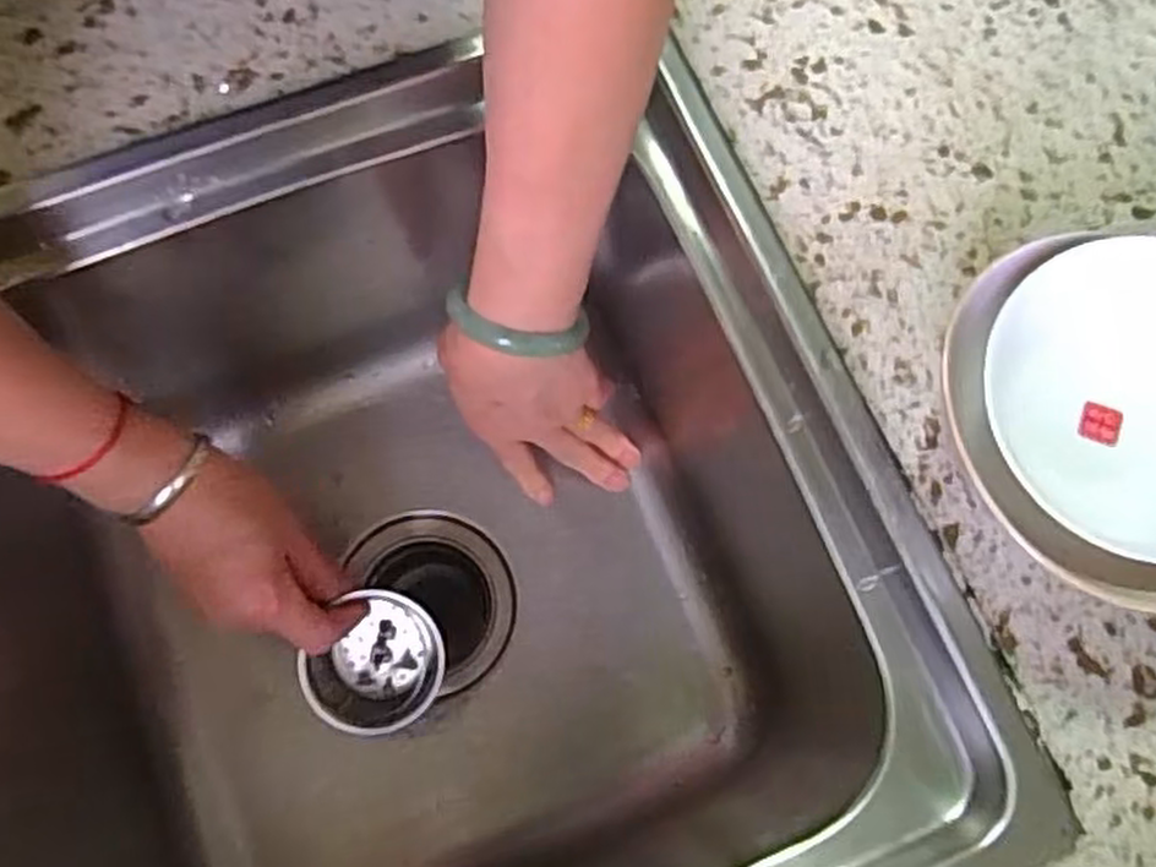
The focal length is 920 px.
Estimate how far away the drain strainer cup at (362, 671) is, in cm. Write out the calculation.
Opposite edges: (296, 664), (446, 664)
True size ≈ 8.3 cm
Apparent size = 446 − 296 = 150 px
Depth = focal length × true size ÷ apparent size = 920 × 8.3 ÷ 150 = 50.9 cm
